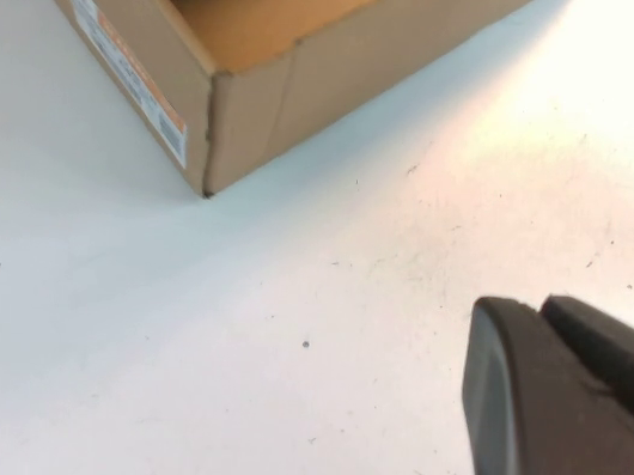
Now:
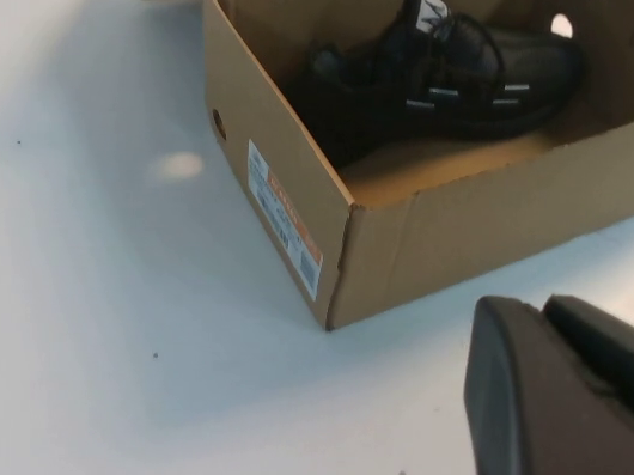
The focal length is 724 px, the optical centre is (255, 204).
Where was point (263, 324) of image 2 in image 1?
[127, 203]
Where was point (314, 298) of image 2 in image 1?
[182, 165]
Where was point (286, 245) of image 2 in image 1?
[138, 101]
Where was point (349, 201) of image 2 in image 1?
[210, 70]
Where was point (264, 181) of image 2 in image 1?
[95, 22]
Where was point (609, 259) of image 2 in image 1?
[517, 49]
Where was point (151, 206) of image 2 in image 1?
out of view
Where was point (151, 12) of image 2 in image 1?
out of view
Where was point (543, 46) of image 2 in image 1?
out of view
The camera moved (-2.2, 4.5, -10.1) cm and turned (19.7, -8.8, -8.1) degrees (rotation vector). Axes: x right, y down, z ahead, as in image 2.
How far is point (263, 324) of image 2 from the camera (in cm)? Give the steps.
Match in image 1: (127, 203)
Lens distortion: small
With the camera's turn undone = (127, 203) rotated by (-19.7, 8.8, 8.1) degrees = (219, 448)
Disparity in y = 448 - 324 = 124 px
Pixels from centre = 448 - 204 = 244 px
Depth = (focal length · move down - pixels from centre · move ahead) / disparity = (724 · 4.5 - 244 · (-10.1)) / 124 = (3258 - (-2464.4)) / 124 = 5722.4 / 124 = 46.1 cm
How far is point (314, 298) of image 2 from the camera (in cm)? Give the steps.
Match in image 1: (182, 165)
Lens distortion: small
With the camera's turn undone = (182, 165) rotated by (-19.7, 8.8, 8.1) degrees = (282, 417)
Disparity in y = 417 - 298 = 119 px
Pixels from centre = 417 - 204 = 213 px
Depth = (focal length · move down - pixels from centre · move ahead) / disparity = (724 · 4.5 - 213 · (-10.1)) / 119 = (3258 - (-2151.3)) / 119 = 5409.3 / 119 = 45.5 cm
